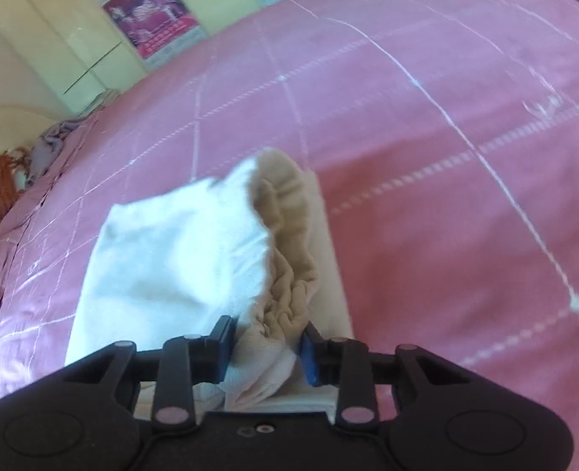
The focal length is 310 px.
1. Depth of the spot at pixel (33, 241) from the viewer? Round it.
60 centimetres from the camera.
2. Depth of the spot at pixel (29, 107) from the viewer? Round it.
120 centimetres from the camera.
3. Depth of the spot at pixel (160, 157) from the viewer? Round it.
47 centimetres from the camera.
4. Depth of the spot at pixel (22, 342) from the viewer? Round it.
37 centimetres from the camera.
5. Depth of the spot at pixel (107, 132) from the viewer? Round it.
84 centimetres from the camera.
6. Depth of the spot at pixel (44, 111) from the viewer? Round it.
131 centimetres from the camera.
